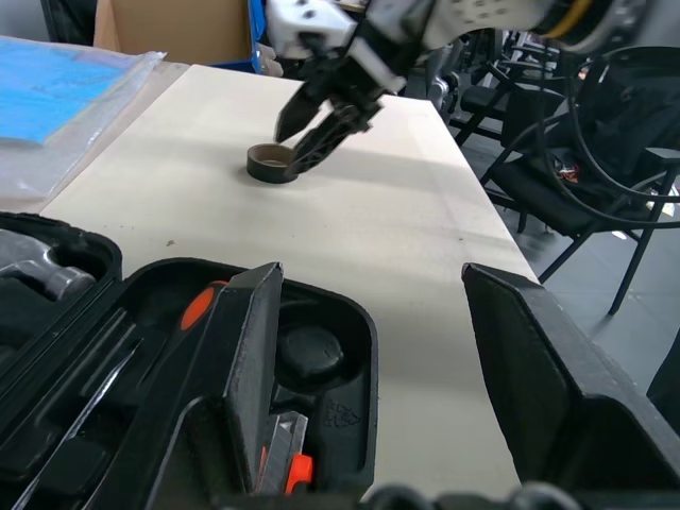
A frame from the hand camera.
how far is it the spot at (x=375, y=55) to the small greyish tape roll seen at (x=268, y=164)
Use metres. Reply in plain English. The estimated distance from the small greyish tape roll seen at (x=268, y=164) to the spot at (x=375, y=55) is 0.130 m.
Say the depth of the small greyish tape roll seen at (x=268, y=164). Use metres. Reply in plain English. In this image, the depth of the small greyish tape roll seen at (x=268, y=164) is roughly 0.369 m.
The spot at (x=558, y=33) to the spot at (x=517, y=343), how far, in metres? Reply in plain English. The segment joining the spot at (x=558, y=33) and the spot at (x=517, y=343) has a length of 0.279 m.
